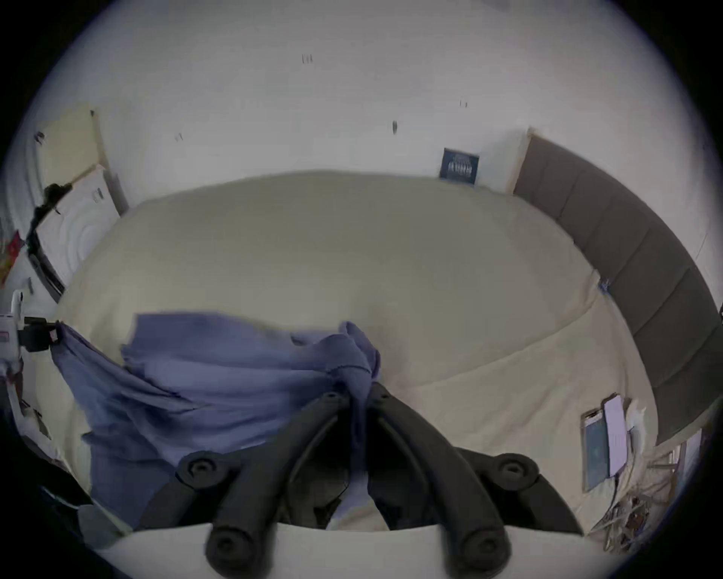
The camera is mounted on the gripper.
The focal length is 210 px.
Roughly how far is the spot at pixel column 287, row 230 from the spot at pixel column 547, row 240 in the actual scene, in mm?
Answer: 710 millimetres
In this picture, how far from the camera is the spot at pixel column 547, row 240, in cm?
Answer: 46.4 centimetres
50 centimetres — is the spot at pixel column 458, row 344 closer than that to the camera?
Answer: Yes
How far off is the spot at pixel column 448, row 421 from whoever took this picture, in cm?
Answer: 20.8 centimetres
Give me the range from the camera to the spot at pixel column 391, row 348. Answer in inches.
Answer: 10.7 inches
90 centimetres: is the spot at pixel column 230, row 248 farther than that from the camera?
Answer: No
